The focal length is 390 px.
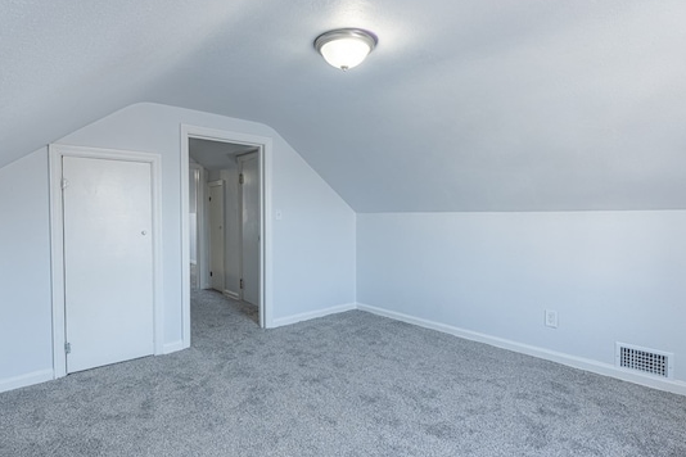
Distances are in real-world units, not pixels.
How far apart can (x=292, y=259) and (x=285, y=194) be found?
70 cm

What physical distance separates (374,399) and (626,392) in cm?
164

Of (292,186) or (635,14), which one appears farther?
(292,186)

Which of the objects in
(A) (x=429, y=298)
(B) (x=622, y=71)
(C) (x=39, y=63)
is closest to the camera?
(C) (x=39, y=63)

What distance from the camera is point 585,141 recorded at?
97.5 inches

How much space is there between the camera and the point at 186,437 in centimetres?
204

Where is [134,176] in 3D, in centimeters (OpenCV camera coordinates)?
(-170, -42, 309)

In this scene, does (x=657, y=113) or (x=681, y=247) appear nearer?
(x=657, y=113)

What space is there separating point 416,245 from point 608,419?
2.20m

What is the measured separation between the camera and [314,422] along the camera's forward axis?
2.22m

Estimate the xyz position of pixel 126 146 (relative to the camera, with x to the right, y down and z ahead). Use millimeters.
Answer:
(-1738, -654, 3041)

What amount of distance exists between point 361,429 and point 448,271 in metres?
2.10

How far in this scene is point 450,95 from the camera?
251cm

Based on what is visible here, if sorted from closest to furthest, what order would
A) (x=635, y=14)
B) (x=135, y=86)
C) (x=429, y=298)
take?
(x=635, y=14) < (x=135, y=86) < (x=429, y=298)

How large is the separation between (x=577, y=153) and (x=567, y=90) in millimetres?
576

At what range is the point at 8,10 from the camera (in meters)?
0.72

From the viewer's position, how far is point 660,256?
273 centimetres

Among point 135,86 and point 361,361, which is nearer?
point 135,86

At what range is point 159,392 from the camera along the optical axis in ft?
8.37

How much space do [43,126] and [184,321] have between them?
6.39 feet

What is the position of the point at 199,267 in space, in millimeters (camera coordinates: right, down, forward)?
(-2330, 633, 6226)

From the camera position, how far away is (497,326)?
3580 millimetres

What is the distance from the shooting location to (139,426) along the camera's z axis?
6.98 ft
